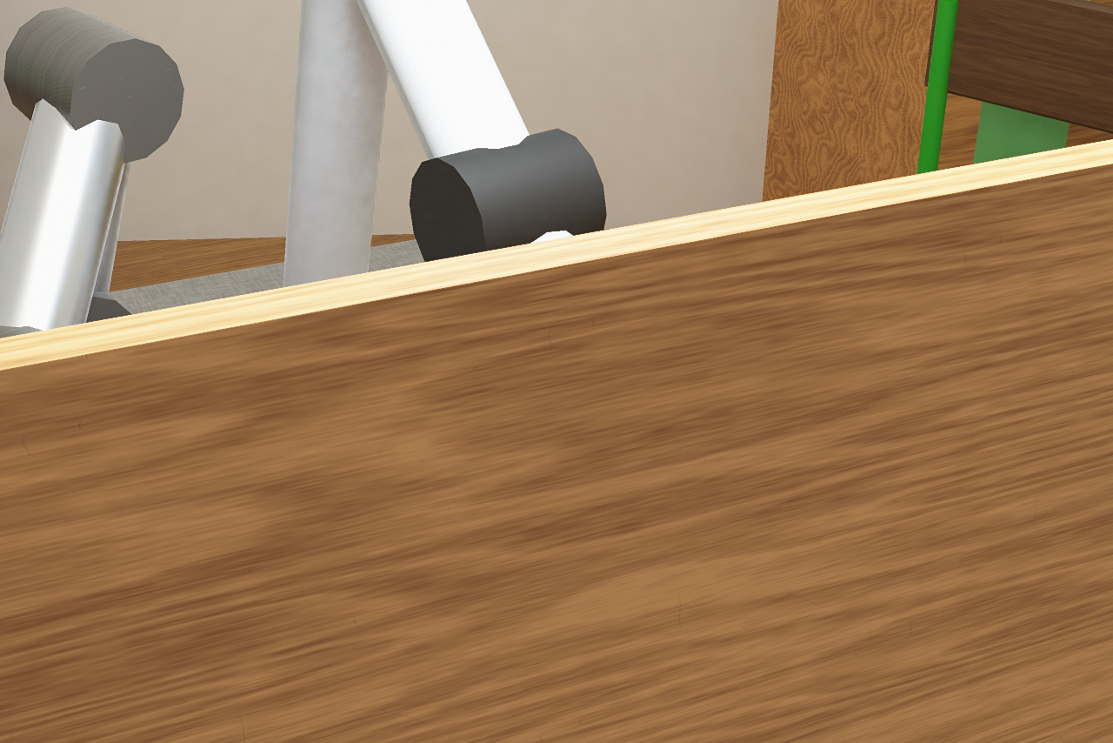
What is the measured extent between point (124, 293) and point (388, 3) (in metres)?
0.775

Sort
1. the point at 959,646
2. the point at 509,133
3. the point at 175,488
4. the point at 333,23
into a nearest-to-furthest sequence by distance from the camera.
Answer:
the point at 175,488 < the point at 959,646 < the point at 509,133 < the point at 333,23

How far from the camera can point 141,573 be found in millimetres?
543

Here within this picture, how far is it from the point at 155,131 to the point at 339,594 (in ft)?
2.379

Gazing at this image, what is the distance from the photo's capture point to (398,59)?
1.054 m

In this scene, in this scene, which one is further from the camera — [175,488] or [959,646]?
[959,646]

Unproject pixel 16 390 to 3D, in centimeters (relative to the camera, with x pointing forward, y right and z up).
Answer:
(49.7, -15.5, -0.5)

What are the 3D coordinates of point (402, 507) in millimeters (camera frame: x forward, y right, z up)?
(576, -51, -45)

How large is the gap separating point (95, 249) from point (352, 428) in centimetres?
68.4

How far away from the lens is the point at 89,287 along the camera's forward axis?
3.861ft

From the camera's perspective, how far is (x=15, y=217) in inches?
45.96

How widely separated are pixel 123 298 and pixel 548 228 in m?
0.838

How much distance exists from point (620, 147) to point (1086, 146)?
2932 mm

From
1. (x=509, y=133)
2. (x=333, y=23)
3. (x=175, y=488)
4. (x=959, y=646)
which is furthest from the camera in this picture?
(x=333, y=23)

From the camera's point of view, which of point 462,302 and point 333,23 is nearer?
point 462,302

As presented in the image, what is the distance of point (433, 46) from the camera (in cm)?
104.3

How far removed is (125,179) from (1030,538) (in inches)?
30.07

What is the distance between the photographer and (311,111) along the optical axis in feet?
3.897

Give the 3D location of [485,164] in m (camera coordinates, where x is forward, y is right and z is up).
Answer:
(1.002, -0.041, 0.119)

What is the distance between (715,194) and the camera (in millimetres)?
3647

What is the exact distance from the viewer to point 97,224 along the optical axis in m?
1.185

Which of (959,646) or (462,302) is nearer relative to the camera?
(462,302)

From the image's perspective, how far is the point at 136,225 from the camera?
354.5 cm
